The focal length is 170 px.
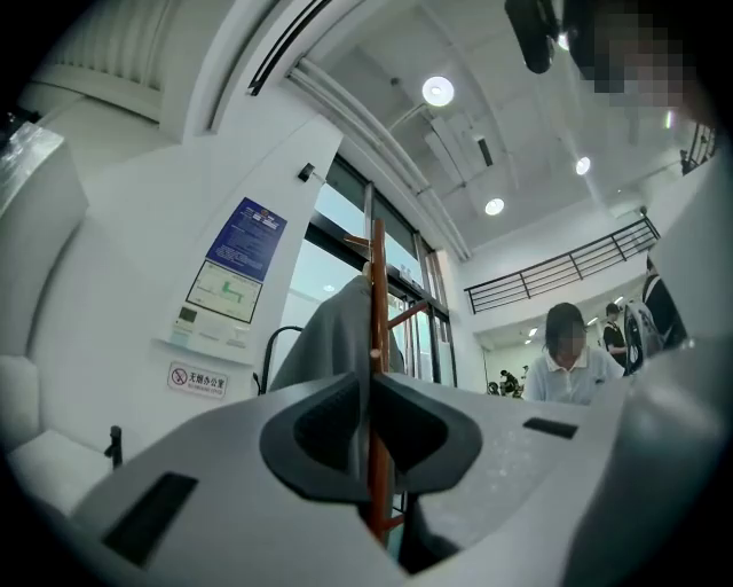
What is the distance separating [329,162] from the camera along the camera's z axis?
5.246 feet

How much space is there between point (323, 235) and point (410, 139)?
3356 mm

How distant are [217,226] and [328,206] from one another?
1.31 meters

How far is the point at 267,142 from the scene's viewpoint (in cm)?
103.2

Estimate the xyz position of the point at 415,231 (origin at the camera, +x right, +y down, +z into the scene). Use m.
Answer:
(1.240, -1.451, 4.026)

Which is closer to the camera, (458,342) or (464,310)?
(458,342)

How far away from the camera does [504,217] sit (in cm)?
437.7

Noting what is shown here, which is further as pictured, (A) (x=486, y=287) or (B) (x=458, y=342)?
(A) (x=486, y=287)

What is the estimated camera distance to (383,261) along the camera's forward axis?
394 mm

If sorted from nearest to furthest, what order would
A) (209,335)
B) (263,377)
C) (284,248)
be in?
(209,335)
(263,377)
(284,248)

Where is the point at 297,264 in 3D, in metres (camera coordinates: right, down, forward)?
(-0.570, -0.219, 1.398)

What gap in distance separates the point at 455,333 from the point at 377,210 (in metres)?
3.08

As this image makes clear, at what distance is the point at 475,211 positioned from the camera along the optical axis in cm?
448.3

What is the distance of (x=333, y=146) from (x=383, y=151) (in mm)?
1253

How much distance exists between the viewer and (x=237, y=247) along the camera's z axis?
28.81 inches

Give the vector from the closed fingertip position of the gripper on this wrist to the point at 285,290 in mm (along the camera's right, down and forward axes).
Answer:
(-430, -50, 769)

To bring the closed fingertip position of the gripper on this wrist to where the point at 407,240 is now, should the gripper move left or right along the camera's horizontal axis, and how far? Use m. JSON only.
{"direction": "right", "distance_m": 0.914}

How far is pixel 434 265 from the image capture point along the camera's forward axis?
173.61 inches

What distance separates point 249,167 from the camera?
2.852 ft

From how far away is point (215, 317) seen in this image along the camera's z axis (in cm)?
58.9

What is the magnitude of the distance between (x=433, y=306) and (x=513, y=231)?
4.38m

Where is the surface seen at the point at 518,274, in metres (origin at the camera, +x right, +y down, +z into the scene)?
(4.362, -0.441, 3.950)

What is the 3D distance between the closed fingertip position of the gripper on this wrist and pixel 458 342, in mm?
4070

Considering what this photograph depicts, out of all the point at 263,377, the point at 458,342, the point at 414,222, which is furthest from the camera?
the point at 414,222

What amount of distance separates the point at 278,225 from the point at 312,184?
0.60m

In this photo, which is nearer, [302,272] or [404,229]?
[302,272]

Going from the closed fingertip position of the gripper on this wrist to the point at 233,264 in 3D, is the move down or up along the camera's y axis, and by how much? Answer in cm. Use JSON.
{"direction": "up", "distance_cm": 17.5}
